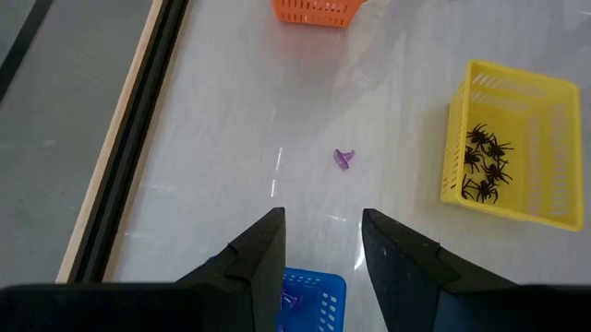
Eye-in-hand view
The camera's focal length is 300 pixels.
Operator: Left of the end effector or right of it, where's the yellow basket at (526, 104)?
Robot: right
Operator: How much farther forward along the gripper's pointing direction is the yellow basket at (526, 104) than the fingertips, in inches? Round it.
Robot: 9 inches
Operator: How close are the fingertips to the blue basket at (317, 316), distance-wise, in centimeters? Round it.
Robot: 20 centimeters
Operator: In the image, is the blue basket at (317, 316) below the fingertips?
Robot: yes
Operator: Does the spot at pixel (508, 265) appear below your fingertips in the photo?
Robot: yes
